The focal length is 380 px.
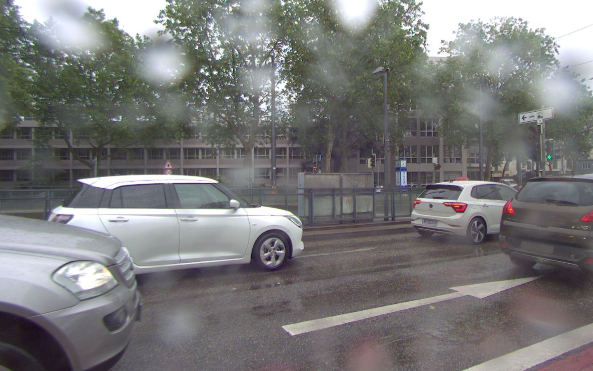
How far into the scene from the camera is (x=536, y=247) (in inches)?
210

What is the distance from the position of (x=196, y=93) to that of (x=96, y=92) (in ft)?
57.4

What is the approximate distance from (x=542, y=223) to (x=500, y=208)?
0.67 m

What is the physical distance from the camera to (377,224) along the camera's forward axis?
10800 mm

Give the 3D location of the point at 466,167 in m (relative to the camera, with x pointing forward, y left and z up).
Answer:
(59.73, -27.29, 2.79)

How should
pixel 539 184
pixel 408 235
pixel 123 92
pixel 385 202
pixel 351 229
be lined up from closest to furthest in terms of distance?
pixel 539 184
pixel 408 235
pixel 351 229
pixel 385 202
pixel 123 92

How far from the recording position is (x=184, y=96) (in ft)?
112

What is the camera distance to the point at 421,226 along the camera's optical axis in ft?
29.8

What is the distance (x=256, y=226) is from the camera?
19.7 ft

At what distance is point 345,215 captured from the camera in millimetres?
10632

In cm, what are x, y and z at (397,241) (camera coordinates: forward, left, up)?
(898, -239, -127)

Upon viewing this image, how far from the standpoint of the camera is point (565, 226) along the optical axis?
5031mm

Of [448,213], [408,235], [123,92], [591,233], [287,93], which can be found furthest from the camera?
[123,92]

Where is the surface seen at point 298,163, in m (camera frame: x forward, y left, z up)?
(61.22, -0.37, 3.45)

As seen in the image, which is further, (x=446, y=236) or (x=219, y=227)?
(x=446, y=236)

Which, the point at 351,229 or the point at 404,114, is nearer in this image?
the point at 351,229

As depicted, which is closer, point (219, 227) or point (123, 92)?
point (219, 227)

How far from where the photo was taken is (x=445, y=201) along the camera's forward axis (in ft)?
28.6

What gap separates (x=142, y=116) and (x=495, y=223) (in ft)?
190

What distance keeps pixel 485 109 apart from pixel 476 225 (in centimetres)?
4437

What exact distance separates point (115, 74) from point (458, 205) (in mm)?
45384

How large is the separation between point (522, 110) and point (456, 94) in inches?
1199

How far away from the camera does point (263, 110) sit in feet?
127
